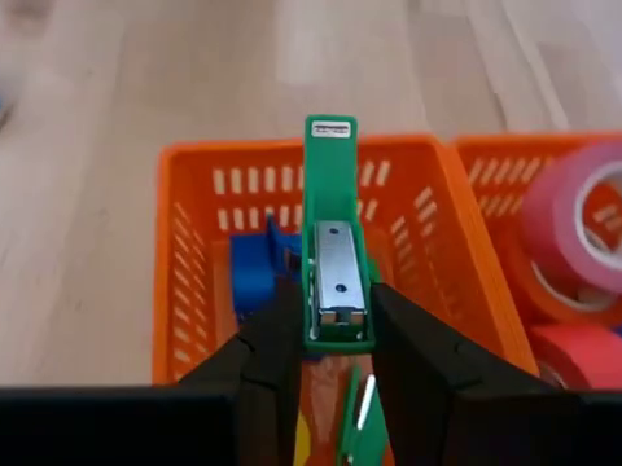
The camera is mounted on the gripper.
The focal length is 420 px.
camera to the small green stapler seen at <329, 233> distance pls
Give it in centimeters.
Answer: It's about 11.2cm away.
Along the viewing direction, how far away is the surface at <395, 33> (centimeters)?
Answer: The camera is 29.0cm from the surface at <395, 33>.
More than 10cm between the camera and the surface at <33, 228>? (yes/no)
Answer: Yes
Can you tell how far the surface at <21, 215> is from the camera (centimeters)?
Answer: The depth is 19.6cm.
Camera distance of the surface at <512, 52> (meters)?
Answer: About 0.295m from the camera.
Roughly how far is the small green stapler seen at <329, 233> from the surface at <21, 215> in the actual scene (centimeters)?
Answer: They're about 16.6cm apart.
